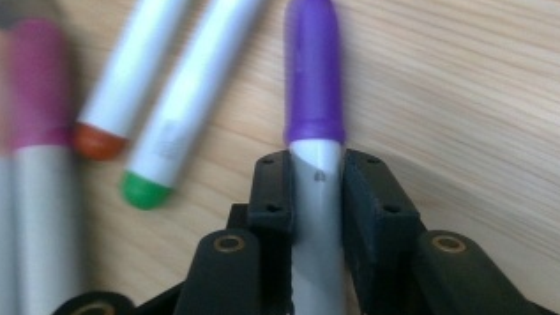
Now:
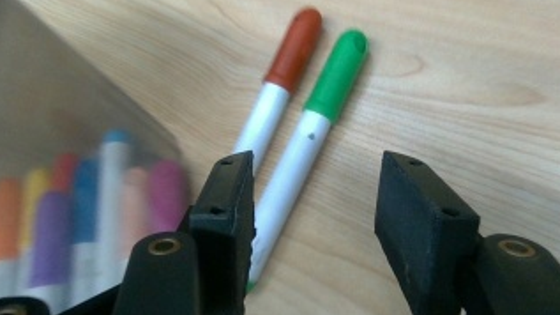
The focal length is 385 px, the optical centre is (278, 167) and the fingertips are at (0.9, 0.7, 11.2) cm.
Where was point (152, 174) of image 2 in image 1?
[15, 39]
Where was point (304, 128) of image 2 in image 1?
out of view
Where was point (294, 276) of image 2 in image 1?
[226, 180]
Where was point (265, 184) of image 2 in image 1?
[182, 55]
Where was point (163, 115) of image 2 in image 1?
out of view
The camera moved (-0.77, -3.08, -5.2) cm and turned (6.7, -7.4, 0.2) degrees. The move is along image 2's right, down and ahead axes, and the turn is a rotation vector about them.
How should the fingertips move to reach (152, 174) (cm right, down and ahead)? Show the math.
Same point in image 1: (15, 39)
Lens distortion: small
Without the rotation = (15, 39) rotated by (-6.7, 7.4, -0.2) degrees = (88, 95)
Shift in y = 95 - 174 = -79 px
Pixels from centre = 95 - 167 = -72 px
Depth = (focal length * move down - pixels from centre * move ahead) / shift = (385 * (-3.08) - (-72) * (-5.2)) / (-79) = (-1185.8 - 374.4) / (-79) = -1560.2 / (-79) = 19.7 cm
Right of the camera = (x - centre x) * depth / focal length = (152 - 278) * 19.7 / 385 = -6.4 cm
Down from the camera = (y - centre y) * depth / focal length = (174 - 167) * 19.7 / 385 = 0.4 cm
From the fingertips = (right, down, depth) - fingertips = (-6.4, 0.4, 19.7) - (0.9, 0.7, 11.2) = (-7.3, -0.3, 8.5) cm
Between the fingers? no
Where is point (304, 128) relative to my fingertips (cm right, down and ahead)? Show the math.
Same point in image 1: out of view, so can't triangulate
Depth by eye ≈ 17.7 cm
Right of the camera = (x - centre x) * depth / focal length = (304 - 278) * 17.7 / 385 = 1.2 cm
Down from the camera = (y - centre y) * depth / focal length = (128 - 167) * 17.7 / 385 = -1.8 cm
From the fingertips = (right, down, depth) - fingertips = (1.2, -1.8, 17.7) - (0.9, 0.7, 11.2) = (0.3, -2.5, 6.5) cm
Between the fingers? no
